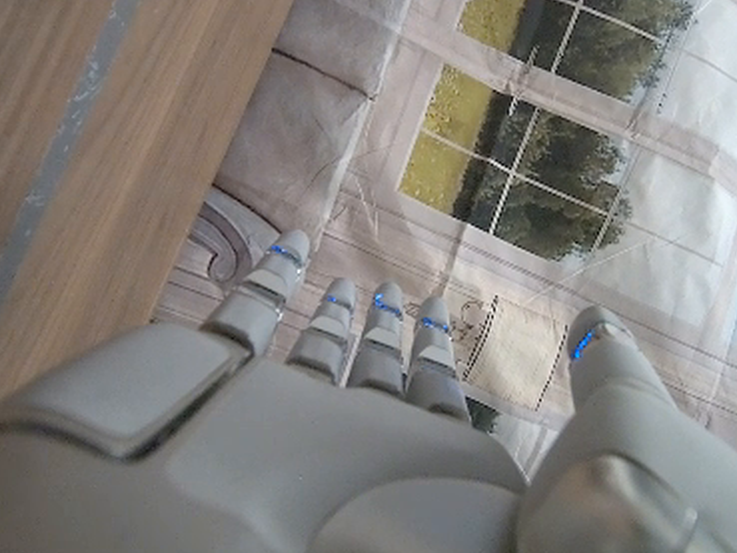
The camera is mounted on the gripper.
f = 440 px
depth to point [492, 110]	53 centimetres.
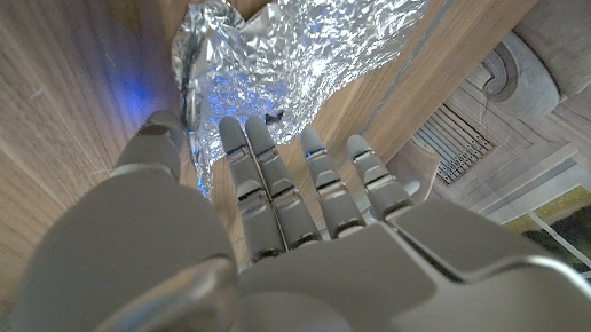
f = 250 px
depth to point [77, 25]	11 centimetres.
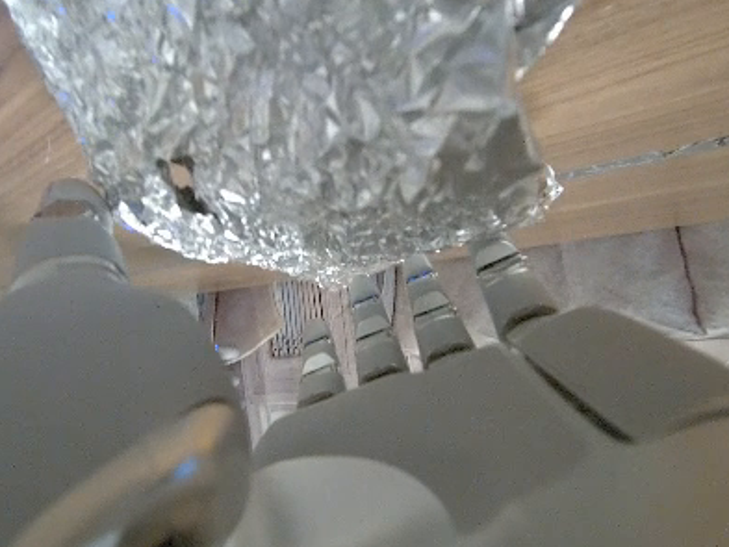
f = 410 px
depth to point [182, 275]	62 centimetres.
